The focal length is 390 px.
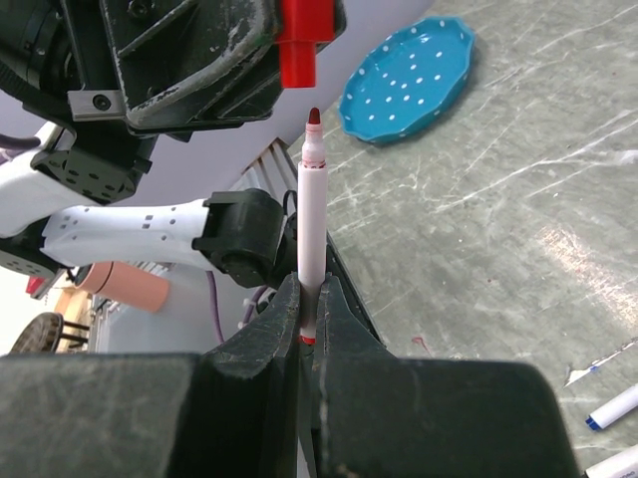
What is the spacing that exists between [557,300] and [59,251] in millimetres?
481

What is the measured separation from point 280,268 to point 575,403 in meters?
0.28

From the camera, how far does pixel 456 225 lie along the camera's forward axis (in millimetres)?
388

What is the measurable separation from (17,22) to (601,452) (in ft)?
1.33

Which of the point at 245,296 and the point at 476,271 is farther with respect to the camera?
the point at 245,296

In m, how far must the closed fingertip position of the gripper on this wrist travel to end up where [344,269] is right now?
0.31

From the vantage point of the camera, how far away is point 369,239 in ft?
1.48

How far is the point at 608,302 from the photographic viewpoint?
0.28 meters

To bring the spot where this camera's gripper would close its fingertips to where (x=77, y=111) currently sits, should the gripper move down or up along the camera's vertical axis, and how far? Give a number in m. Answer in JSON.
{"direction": "up", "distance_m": 0.064}

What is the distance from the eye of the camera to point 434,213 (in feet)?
1.34

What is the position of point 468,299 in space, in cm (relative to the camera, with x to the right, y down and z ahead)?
(12.6, 5.5, 34.7)

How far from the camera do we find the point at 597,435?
251mm

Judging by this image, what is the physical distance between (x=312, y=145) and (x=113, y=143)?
0.649ft

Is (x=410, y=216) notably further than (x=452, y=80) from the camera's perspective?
No

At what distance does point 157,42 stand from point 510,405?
146mm

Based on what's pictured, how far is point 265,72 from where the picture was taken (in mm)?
118

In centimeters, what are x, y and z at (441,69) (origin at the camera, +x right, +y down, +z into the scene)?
(14.3, -21.0, 48.7)

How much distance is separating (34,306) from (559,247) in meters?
2.48

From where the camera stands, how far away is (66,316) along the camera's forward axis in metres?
2.04

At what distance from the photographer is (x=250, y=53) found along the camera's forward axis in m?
0.10

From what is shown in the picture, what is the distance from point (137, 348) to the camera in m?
0.68

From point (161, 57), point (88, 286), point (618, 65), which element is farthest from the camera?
point (88, 286)

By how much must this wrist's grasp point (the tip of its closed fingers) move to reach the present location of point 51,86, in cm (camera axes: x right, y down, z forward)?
(-14.7, -10.2, 6.5)

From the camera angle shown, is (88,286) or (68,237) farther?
(88,286)

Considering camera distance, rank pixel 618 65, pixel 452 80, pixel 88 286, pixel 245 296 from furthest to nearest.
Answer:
pixel 88 286 > pixel 245 296 > pixel 452 80 > pixel 618 65

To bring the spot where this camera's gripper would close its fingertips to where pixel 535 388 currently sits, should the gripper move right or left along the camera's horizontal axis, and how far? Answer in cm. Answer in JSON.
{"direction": "right", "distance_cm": 2.3}

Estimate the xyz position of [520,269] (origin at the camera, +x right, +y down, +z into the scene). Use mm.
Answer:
(164, 27, 329)
